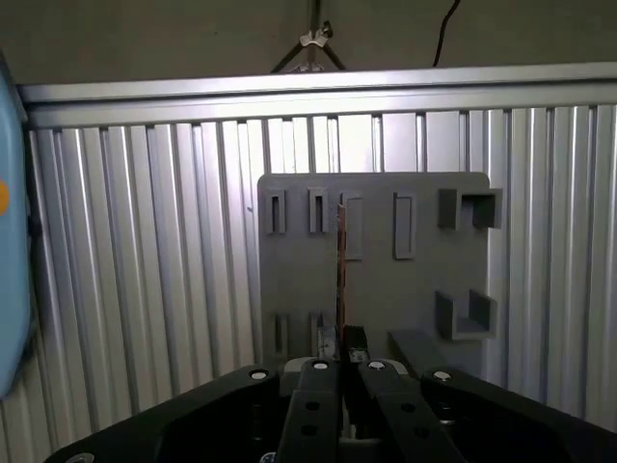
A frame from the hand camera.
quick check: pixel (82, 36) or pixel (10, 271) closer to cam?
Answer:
Pixel (10, 271)
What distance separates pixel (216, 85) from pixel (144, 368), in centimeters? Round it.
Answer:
26 cm
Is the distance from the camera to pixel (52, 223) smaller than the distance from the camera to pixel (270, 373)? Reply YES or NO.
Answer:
NO
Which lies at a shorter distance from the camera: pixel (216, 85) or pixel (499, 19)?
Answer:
Pixel (216, 85)
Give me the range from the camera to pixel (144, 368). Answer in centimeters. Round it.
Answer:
35 cm
